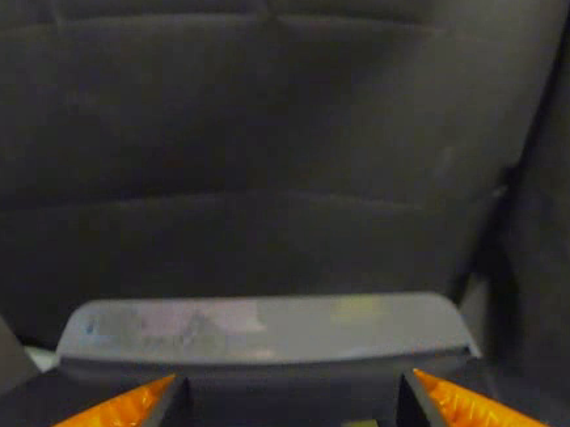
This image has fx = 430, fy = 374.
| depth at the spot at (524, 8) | 53.1 cm |
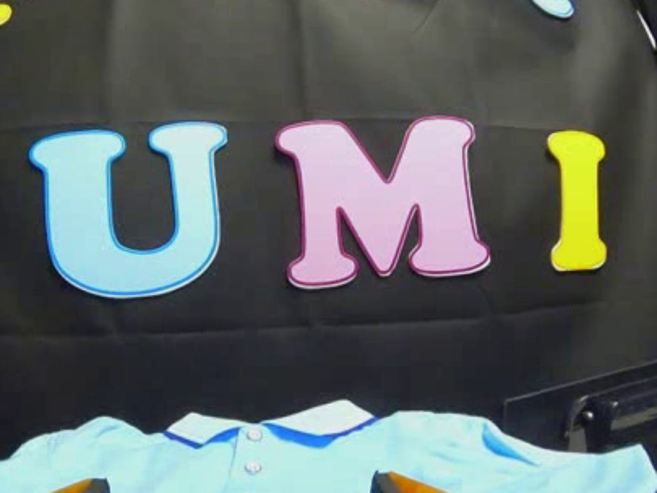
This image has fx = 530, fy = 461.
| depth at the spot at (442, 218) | 94.1 cm |
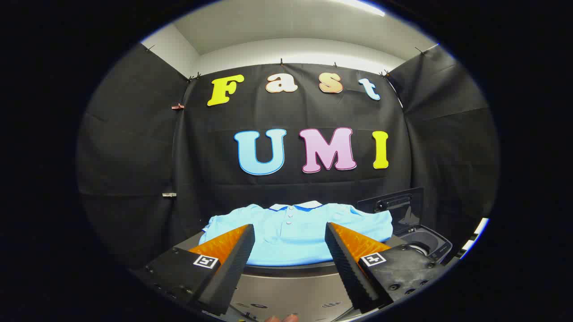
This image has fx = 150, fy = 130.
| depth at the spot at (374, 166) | 94.2 cm |
